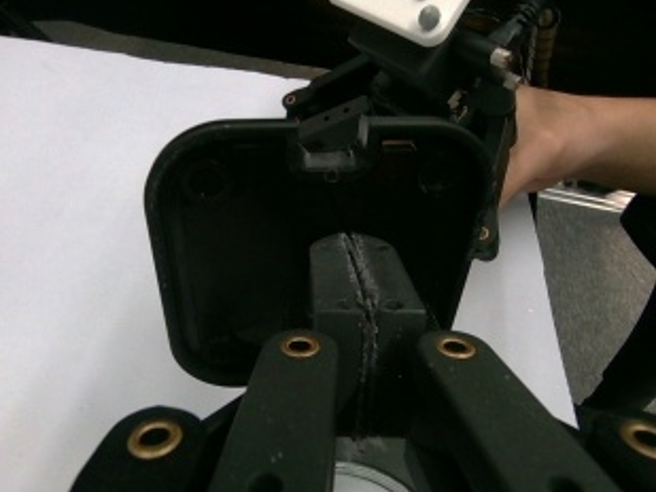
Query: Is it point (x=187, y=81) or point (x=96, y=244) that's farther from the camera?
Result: point (x=187, y=81)
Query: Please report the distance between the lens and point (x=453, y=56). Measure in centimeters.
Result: 16.5 cm
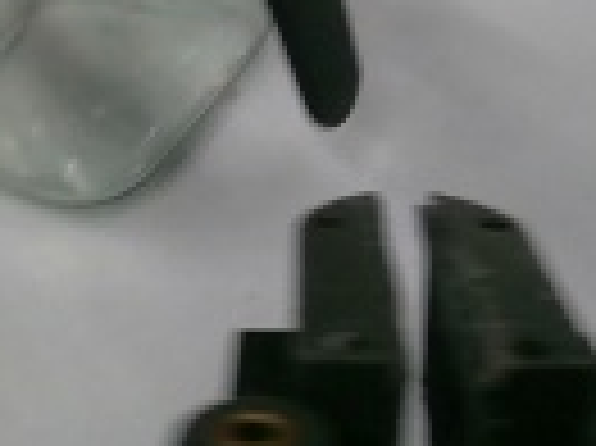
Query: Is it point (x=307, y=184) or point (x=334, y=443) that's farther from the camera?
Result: point (x=307, y=184)
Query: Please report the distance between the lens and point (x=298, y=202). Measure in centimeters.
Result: 19.3 cm
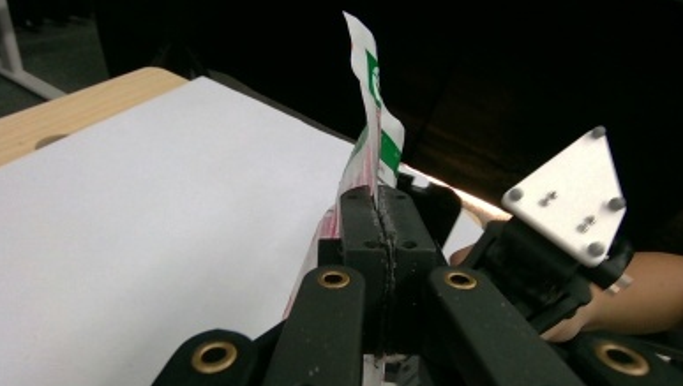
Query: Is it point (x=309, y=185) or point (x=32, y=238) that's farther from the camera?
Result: point (x=309, y=185)
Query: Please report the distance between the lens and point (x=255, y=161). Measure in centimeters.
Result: 49.8 cm
